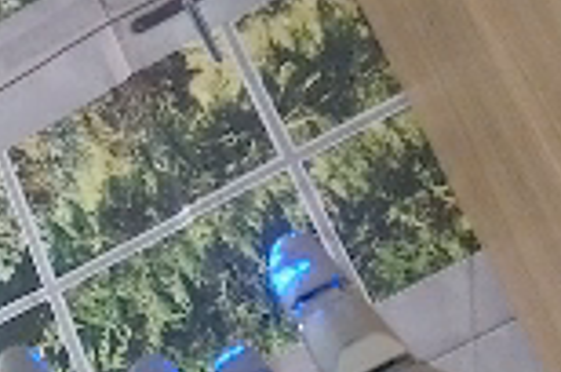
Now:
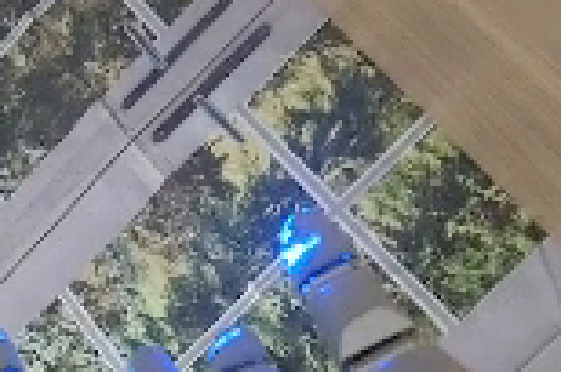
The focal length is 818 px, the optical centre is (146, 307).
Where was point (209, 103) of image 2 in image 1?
[197, 10]
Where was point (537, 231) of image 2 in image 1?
[472, 243]
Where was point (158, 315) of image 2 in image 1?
[88, 208]
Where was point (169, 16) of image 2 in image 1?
out of view
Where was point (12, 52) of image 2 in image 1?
out of view
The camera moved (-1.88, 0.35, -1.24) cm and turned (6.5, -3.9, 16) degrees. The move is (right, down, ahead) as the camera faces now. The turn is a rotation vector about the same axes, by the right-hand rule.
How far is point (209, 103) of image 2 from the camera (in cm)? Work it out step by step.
Match in image 1: (197, 10)
Lens distortion: small, but non-square pixels can throw off triangulation
Estimated depth ≈ 66.4 cm
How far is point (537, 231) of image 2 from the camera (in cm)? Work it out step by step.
Match in image 1: (472, 243)
Lens distortion: small, but non-square pixels can throw off triangulation
Estimated depth ≈ 55.7 cm
